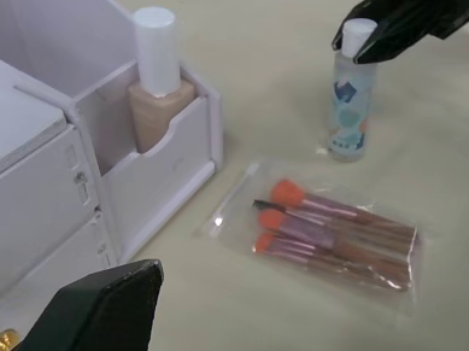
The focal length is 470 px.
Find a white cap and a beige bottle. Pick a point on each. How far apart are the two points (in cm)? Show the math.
White cap: at (154, 22), depth ≈ 26.9 cm
Beige bottle: at (160, 95), depth ≈ 29.5 cm
Difference across the image ≈ 3.5 cm
Depth difference = 29.5 − 26.9 = 2.6 cm
Straight-line distance = √(difference across the image² + depth difference²) = √(3.5² + 2.6²) = 4.4 cm
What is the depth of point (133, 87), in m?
0.288
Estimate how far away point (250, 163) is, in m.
0.385
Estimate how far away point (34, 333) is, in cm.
6.7
